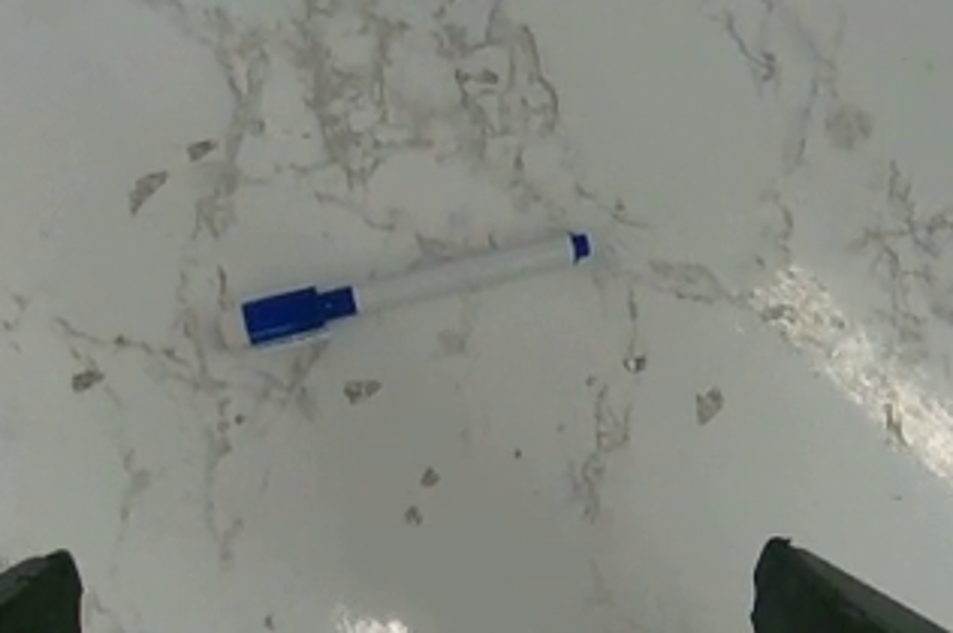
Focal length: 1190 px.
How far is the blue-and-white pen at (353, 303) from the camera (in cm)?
36.0
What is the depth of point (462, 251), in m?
0.360
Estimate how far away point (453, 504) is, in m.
0.357
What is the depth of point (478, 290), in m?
0.359
